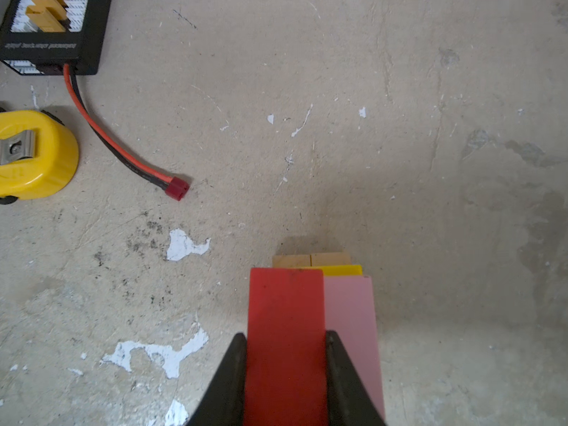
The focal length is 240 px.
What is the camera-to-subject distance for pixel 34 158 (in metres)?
0.159

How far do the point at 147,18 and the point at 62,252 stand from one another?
19.5 cm

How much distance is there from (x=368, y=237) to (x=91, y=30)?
0.266 metres

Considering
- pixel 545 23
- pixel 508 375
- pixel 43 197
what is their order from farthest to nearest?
1. pixel 545 23
2. pixel 43 197
3. pixel 508 375

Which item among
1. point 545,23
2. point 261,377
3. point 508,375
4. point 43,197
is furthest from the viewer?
point 545,23

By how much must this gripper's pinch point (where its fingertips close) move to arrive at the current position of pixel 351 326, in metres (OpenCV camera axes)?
(0.034, 0.001, 0.021)

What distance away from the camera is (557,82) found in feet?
0.622

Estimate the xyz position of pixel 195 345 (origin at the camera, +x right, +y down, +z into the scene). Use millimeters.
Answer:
(-58, 81, 156)

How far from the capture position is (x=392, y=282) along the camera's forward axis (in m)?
0.162

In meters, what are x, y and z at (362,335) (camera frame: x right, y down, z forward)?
(0.037, 0.055, 0.115)

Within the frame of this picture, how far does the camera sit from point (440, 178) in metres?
0.175

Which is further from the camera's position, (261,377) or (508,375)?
(508,375)

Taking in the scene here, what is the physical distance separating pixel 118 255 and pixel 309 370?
0.153 meters

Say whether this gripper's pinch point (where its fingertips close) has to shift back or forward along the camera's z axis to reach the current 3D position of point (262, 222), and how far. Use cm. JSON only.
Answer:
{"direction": "forward", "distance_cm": 7.7}

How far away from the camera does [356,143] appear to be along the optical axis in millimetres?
182

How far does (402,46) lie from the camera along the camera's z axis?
0.651 ft

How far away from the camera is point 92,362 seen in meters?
0.155

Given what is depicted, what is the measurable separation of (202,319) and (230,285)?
2.7cm

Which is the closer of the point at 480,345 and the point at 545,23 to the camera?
the point at 480,345

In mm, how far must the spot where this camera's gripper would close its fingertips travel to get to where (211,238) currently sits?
95

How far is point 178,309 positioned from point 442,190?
0.655 feet

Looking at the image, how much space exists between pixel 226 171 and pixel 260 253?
0.206 ft

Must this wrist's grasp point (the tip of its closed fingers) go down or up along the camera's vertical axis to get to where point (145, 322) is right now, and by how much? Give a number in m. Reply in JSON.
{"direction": "down", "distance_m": 0.019}

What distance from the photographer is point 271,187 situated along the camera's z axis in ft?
0.578

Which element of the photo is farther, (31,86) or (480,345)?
(31,86)

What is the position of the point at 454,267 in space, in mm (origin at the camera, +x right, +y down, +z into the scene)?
(114, 34, 163)

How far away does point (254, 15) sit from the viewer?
207 millimetres
